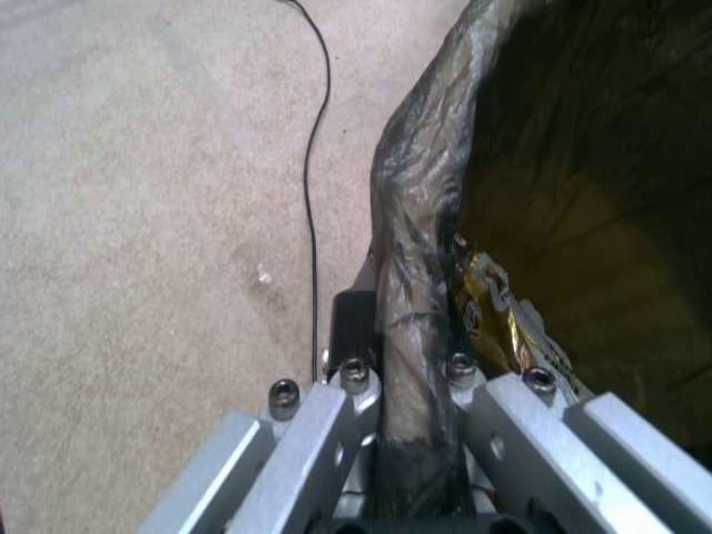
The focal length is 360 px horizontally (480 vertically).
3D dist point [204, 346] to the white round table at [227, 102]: No white round table in this image.
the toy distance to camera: Toy not found.
